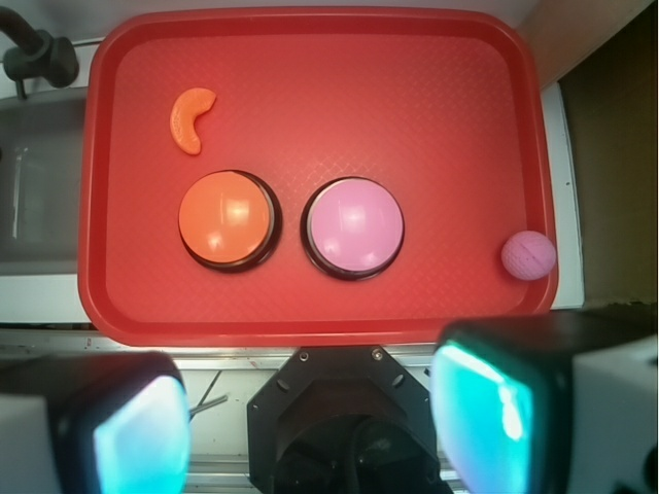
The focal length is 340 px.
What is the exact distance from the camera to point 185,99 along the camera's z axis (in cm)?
29.8

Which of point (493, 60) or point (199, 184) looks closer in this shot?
point (199, 184)

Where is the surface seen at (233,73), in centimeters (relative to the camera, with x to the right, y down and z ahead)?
(-7.5, -16.8, 31.4)

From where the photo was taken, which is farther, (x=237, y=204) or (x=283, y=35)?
(x=283, y=35)

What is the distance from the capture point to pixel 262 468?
0.254 m

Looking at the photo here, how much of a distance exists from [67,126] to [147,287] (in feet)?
0.587

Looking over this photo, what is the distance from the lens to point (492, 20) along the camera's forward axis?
308mm

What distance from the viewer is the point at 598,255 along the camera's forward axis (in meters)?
0.292

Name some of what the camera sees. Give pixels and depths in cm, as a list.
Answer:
- small pink dimpled ball (527, 254): 26.4 cm
- pink button (353, 225): 27.1 cm
- orange button (228, 219): 26.6 cm
- red tray (330, 63): 31.6 cm

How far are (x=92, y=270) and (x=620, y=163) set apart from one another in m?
0.463

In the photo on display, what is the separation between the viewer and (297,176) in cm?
30.6

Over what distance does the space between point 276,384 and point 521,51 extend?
37.8 centimetres

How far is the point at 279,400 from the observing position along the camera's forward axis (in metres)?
0.265

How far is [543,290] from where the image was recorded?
0.931 ft

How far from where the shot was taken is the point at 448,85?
0.316 meters

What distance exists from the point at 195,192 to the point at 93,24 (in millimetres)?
226

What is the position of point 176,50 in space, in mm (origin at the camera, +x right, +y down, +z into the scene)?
(-132, -194, 315)
